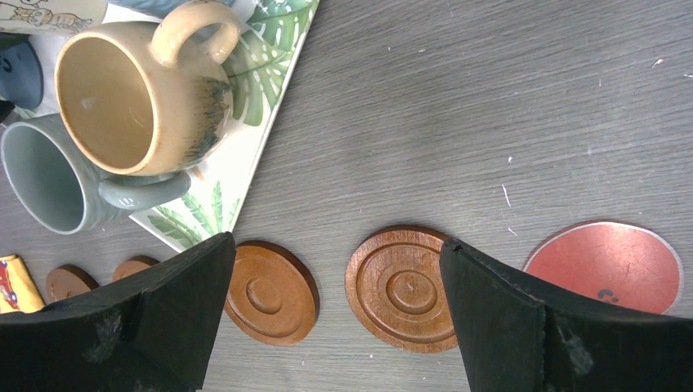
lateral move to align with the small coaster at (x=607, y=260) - 18cm to the right
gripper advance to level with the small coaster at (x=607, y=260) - 3cm
